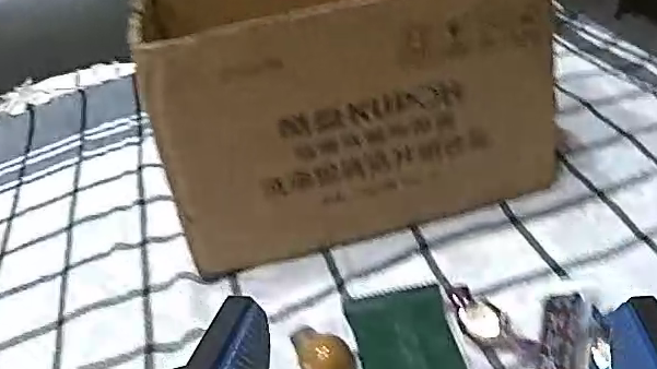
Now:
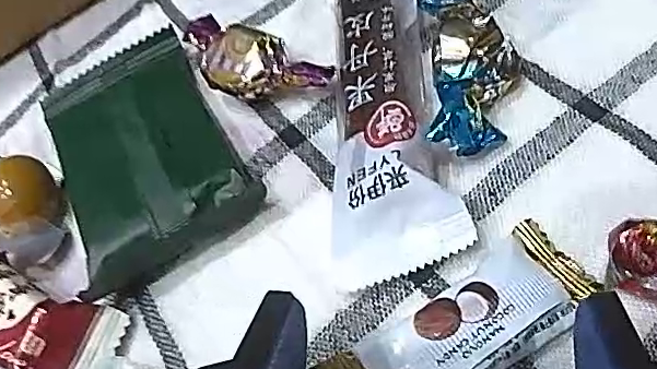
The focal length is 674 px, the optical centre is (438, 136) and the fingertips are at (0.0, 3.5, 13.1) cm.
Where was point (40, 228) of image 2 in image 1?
out of view
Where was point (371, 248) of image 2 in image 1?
out of view
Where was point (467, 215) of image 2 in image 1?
out of view
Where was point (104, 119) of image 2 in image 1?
[391, 331]
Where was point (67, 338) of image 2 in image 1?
out of view
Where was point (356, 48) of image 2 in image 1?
[552, 336]
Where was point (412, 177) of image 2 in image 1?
out of view
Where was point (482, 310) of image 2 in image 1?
out of view
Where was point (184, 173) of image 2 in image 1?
out of view
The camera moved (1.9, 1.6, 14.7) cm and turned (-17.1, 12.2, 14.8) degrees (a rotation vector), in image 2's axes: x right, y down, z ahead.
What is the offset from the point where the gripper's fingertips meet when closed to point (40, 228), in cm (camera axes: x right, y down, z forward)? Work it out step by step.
In image 1: out of view, so can't triangulate
Depth ≈ 16.1 cm
Right of the camera ≈ -11.0 cm
Down from the camera ≈ 2.5 cm
Offset = (right, down, depth) − fingertips = (-11.0, 2.5, 16.1) − (0.0, 3.5, 13.1) = (-11.0, -1.0, 3.0) cm
Would closing now pinch that exact spot? no
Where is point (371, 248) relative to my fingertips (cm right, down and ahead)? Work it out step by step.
In image 1: out of view, so can't triangulate
Depth ≈ 14.4 cm
Right of the camera = (x − centre x) × depth / focal length = (371 − 438) × 14.4 / 674 = -1.4 cm
Down from the camera = (y − centre y) × depth / focal length = (248 − 136) × 14.4 / 674 = 2.4 cm
Offset = (right, down, depth) − fingertips = (-1.4, 2.4, 14.4) − (0.0, 3.5, 13.1) = (-1.4, -1.1, 1.3) cm
Would closing now pinch that exact spot? no
